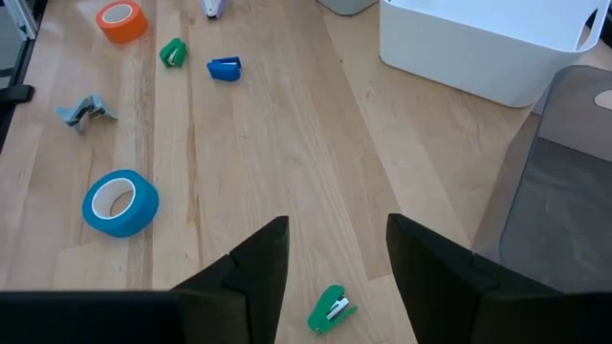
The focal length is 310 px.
Query: I'm about to grab the small green stapler. How wide is it? No need to be exact.
Result: Close to 23 millimeters.
Query: What's the depth of the small green stapler in this frame? No need to be exact.
Result: It's roughly 240 millimeters from the lens.
Query: What's the biggest dimension of the small green stapler? No need to be exact.
Result: It comes to about 36 millimeters.
